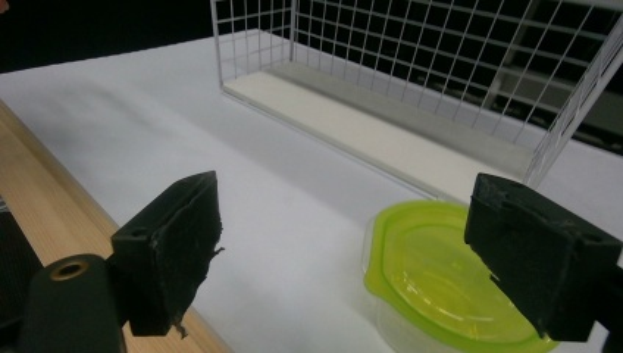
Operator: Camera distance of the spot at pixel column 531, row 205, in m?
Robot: Its depth is about 0.074 metres.
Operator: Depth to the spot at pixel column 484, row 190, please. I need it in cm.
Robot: About 8.7 centimetres.
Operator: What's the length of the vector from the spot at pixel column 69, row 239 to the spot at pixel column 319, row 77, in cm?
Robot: Best guess: 38.9 centimetres.
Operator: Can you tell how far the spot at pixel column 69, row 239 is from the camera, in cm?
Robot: 26.8 centimetres or so.
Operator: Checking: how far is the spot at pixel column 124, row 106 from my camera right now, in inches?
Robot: Roughly 16.2 inches.
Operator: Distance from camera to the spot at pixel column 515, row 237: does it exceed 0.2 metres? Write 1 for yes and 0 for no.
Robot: 0
